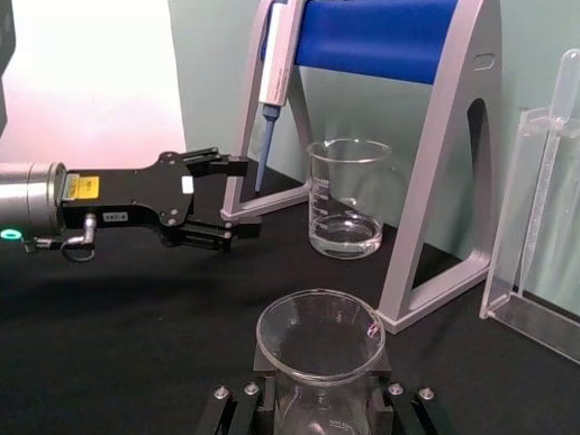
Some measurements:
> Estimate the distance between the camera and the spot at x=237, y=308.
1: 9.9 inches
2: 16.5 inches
2: 16.5 inches
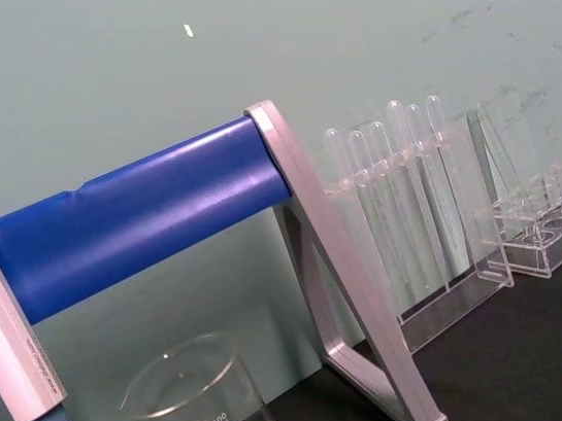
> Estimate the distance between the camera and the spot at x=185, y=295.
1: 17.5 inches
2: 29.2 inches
1: 17.5 inches
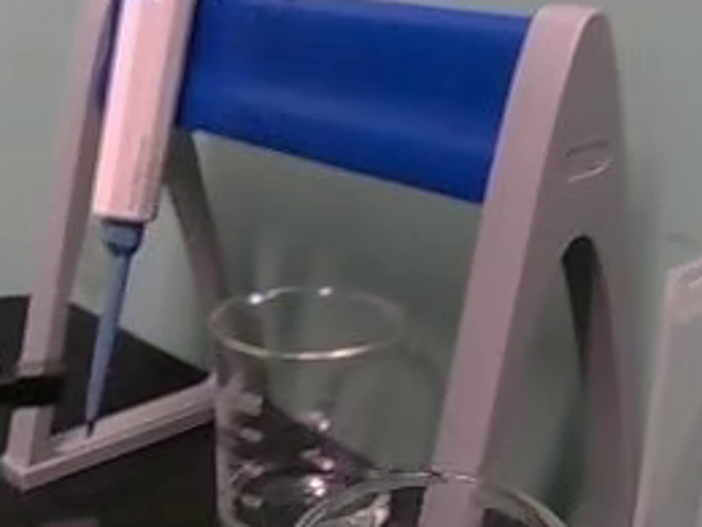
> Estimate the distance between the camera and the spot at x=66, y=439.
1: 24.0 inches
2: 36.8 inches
1: 24.0 inches
